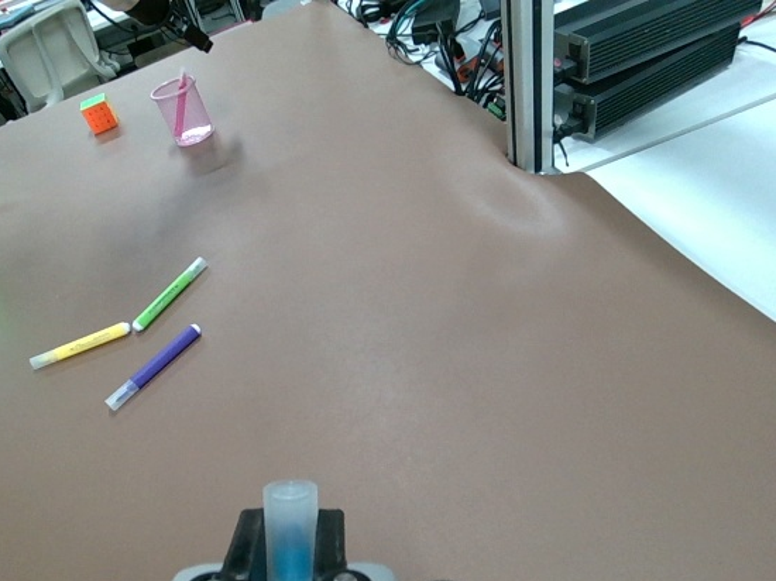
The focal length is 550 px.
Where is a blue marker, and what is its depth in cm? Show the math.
Position in the image: (185, 339)
Edges: (109, 407), (198, 327)
Size in the image = √((198 - 109)² + (407 - 327)²) = 120 px
True size ≈ 13.1 cm
Distance from the camera = focal length · true size / size in the image = 550 · 13.1 / 120 = 60.0 cm
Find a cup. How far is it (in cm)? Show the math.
Position in the image: (178, 99)
Edges: (169, 81), (199, 142)
Size in the image = √((199 - 169)² + (142 - 81)²) = 68 px
True size ≈ 12.6 cm
Distance from the camera = focal length · true size / size in the image = 550 · 12.6 / 68 = 101.9 cm
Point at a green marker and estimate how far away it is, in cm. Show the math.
Position in the image: (191, 274)
Edges: (134, 329), (204, 259)
Size in the image = √((204 - 134)² + (329 - 259)²) = 99 px
True size ≈ 13.4 cm
Distance from the camera = focal length · true size / size in the image = 550 · 13.4 / 99 = 74.4 cm
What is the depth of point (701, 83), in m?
0.732
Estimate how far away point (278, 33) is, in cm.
144.0
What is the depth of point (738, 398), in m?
0.413
